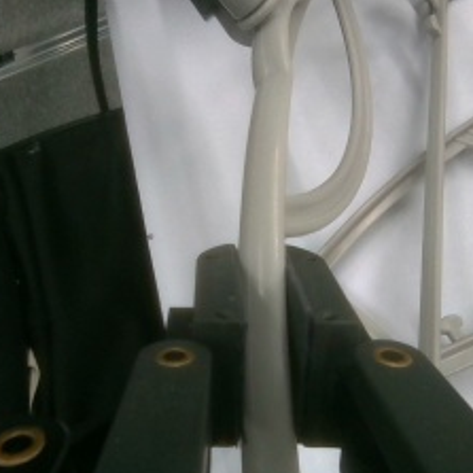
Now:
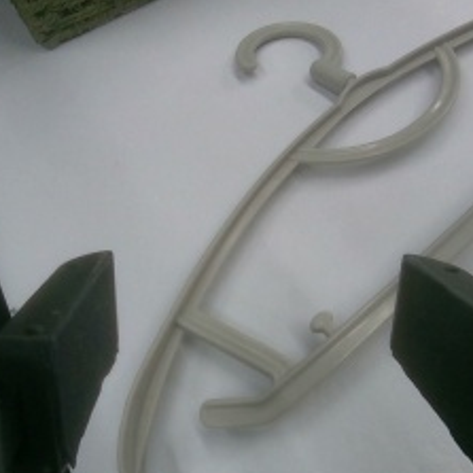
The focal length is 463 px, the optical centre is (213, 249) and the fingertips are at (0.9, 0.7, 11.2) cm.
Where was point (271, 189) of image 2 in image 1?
[427, 171]
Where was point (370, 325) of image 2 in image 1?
out of view
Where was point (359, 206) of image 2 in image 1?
out of view
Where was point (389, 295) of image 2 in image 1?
out of view
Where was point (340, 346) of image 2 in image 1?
[463, 355]
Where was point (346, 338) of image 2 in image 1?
[472, 349]
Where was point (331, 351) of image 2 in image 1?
[453, 357]
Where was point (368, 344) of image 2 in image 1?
out of view
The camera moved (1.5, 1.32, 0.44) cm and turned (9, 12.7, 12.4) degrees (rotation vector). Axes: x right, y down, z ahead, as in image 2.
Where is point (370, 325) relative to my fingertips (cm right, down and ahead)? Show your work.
Match in image 1: out of view, so can't triangulate
Depth ≈ 19.0 cm
Right of the camera = (x - centre x) * depth / focal length = (370 - 213) * 19.0 / 463 = 6.4 cm
Down from the camera = (y - centre y) * depth / focal length = (325 - 249) * 19.0 / 463 = 3.1 cm
Offset = (right, down, depth) - fingertips = (6.4, 3.1, 19.0) - (0.9, 0.7, 11.2) = (5.5, 2.4, 7.8) cm
Between the fingers? no
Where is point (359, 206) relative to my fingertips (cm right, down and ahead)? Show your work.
Match in image 1: out of view, so can't triangulate
Depth ≈ 22.8 cm
Right of the camera = (x - centre x) * depth / focal length = (359 - 213) * 22.8 / 463 = 7.2 cm
Down from the camera = (y - centre y) * depth / focal length = (206 - 249) * 22.8 / 463 = -2.1 cm
Offset = (right, down, depth) - fingertips = (7.2, -2.1, 22.8) - (0.9, 0.7, 11.2) = (6.3, -2.8, 11.6) cm
Between the fingers? no
